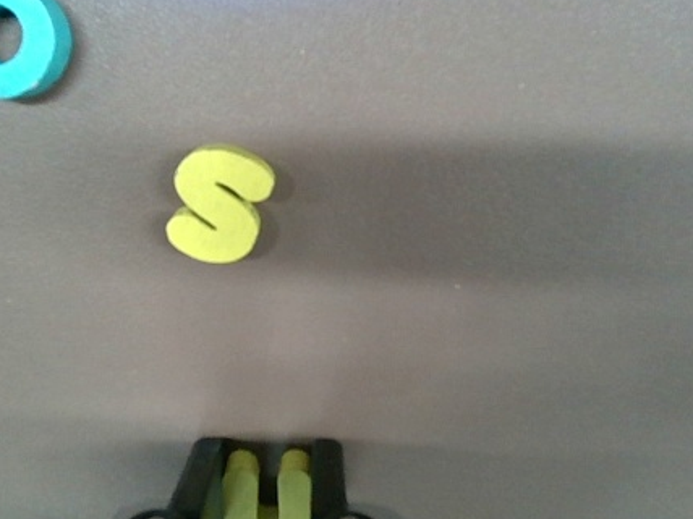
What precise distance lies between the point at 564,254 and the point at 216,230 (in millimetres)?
78

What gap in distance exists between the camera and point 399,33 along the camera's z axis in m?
0.13

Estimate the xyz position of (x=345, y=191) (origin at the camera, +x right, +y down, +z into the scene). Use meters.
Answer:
(0.000, -0.015, 0.138)

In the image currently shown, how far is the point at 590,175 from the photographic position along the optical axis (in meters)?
0.14

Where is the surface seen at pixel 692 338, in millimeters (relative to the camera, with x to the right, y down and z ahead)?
(82, 19, 153)

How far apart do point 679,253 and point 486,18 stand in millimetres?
69

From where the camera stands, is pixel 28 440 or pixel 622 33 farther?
pixel 28 440

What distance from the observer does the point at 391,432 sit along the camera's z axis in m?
0.16

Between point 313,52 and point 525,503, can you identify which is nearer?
point 313,52

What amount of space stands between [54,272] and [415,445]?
96mm

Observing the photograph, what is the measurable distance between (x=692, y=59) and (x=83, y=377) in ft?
0.50

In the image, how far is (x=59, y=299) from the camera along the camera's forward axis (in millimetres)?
142

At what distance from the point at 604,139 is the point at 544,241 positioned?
0.03m

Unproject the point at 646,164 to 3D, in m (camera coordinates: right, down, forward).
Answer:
(0.065, -0.021, 0.140)

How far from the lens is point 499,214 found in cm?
14.1

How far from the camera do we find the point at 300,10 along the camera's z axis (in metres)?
0.13

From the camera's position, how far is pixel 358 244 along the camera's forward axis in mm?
142

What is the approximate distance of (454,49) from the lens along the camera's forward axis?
0.13 m

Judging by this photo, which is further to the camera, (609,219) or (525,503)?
(525,503)

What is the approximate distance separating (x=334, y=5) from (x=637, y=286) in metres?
0.09

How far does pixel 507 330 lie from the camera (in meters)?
0.15
